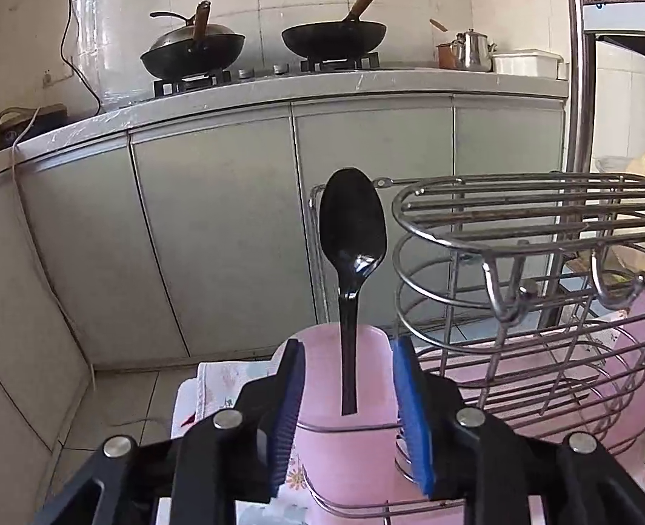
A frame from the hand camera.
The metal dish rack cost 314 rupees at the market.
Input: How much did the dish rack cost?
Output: The dish rack cost 314 rupees.
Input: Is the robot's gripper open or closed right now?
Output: The gripper is open, with a gap between its two fingers.
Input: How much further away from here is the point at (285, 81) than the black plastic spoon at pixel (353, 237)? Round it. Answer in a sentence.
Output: Subtracting the depth of the black plastic spoon at pixel (353, 237) from that of the point at (285, 81) gives 23 in.
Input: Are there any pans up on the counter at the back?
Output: Yes, there are dark pans on the stove on the counter.
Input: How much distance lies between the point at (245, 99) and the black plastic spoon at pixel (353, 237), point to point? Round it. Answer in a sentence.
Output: The distance separating the point at (245, 99) and the black plastic spoon at pixel (353, 237) is roughly 28 in.
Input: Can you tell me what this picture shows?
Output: A gripper with blue-lined fingers is open in front of a black spoon and a pink container by a metal wire rack, with a tiled kitchen counter, stove and pans behind.
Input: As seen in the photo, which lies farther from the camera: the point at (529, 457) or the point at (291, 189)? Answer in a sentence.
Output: Comparing how far the point at (529, 457) and the point at (291, 189) are from the camera, the farther is the point at (291, 189).
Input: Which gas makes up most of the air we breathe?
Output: Nitrogen makes up most of the air we breathe.
